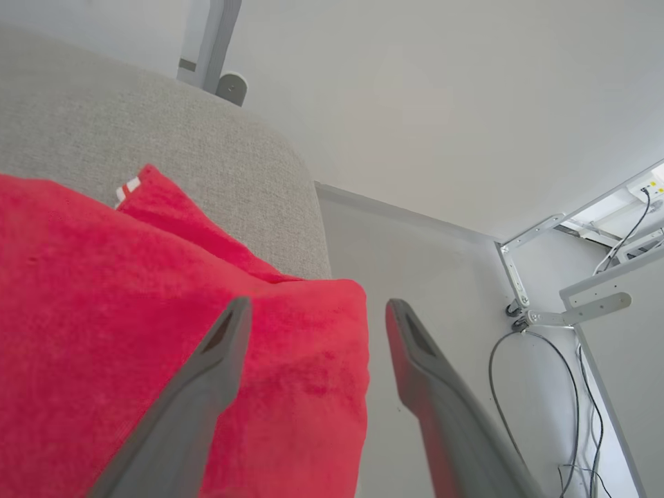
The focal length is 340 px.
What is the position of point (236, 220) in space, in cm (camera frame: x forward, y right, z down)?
(26.1, -7.4, -2.1)

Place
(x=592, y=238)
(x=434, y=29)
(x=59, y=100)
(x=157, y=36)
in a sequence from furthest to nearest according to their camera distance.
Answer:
(x=592, y=238)
(x=434, y=29)
(x=157, y=36)
(x=59, y=100)

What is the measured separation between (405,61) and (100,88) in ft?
1.528

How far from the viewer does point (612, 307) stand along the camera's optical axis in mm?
918

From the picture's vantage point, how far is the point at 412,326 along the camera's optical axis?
9.3 cm

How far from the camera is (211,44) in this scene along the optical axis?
464 millimetres

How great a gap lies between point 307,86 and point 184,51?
195 mm

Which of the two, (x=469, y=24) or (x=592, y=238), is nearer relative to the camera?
(x=469, y=24)

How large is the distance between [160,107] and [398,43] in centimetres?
40.6

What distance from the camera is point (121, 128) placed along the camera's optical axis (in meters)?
0.258

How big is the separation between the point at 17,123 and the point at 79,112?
44 mm

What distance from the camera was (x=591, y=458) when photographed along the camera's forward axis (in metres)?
0.875

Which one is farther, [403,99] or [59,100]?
[403,99]

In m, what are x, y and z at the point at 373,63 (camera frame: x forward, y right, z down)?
(0.555, 0.067, -0.301)

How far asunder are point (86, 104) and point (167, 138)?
0.211ft

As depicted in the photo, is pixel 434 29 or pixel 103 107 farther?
pixel 434 29

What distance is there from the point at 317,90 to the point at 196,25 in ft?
0.682

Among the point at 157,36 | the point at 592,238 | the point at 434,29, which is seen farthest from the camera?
the point at 592,238

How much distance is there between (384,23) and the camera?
502 mm

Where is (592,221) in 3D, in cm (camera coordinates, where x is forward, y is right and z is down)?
(148.6, 110.8, -11.6)

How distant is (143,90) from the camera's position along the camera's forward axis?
0.288 meters

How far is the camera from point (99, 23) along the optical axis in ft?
1.212

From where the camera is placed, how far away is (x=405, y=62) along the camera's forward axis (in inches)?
22.28
